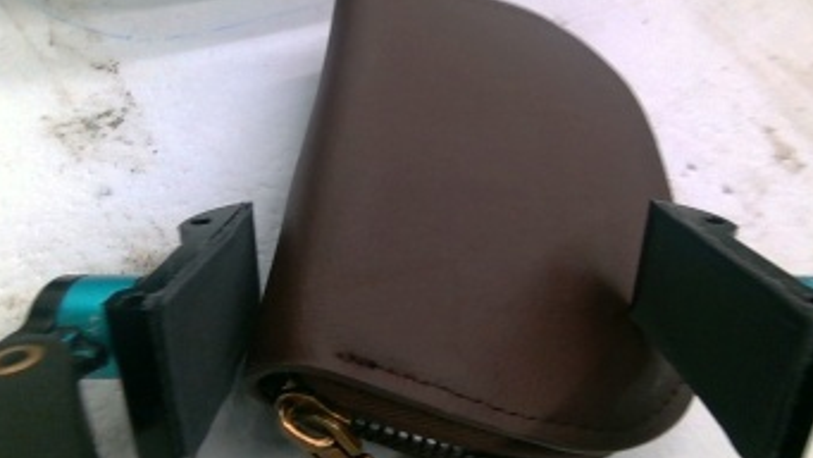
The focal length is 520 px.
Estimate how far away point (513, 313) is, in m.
0.090
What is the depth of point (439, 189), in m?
0.098
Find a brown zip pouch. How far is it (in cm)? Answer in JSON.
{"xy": [449, 344], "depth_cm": 8.3}
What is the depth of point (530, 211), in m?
0.103
